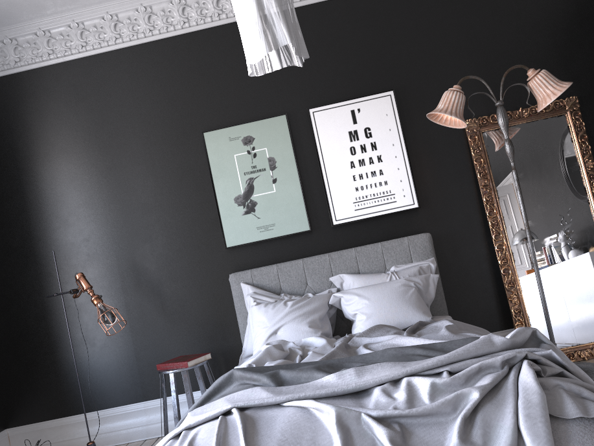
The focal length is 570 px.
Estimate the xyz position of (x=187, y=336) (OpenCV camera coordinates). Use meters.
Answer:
(-0.99, 1.02, 5.16)

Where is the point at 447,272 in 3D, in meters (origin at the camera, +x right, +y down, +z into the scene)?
(1.32, 0.44, 5.05)

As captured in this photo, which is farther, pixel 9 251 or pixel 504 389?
pixel 9 251

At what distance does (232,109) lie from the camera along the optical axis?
521 cm

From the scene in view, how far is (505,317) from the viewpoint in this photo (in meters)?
5.01

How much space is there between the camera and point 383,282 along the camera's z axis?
4.70m

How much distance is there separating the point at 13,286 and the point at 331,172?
3097 millimetres

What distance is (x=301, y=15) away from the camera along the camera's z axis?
17.1ft

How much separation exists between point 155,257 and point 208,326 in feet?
2.58

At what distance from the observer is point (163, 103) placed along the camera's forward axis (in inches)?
207

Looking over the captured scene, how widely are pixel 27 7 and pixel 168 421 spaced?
3.82 meters

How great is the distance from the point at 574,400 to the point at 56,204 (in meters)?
4.53

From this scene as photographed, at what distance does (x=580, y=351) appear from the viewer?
4741 mm

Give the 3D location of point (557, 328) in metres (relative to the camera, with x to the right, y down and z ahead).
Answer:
(2.17, 0.88, 4.79)

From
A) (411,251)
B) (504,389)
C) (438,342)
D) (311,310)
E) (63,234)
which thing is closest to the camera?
(504,389)

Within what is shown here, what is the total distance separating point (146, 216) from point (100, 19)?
183cm

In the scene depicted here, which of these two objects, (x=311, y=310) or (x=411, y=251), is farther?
(x=411, y=251)

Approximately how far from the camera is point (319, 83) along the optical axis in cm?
517

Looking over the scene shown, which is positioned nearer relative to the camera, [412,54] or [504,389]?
[504,389]

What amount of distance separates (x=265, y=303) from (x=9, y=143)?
2.86 m

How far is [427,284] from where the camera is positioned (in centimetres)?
455

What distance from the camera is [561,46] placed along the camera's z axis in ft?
16.6

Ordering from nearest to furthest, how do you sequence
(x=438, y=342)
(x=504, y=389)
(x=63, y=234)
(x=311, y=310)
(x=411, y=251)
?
1. (x=504, y=389)
2. (x=438, y=342)
3. (x=311, y=310)
4. (x=411, y=251)
5. (x=63, y=234)
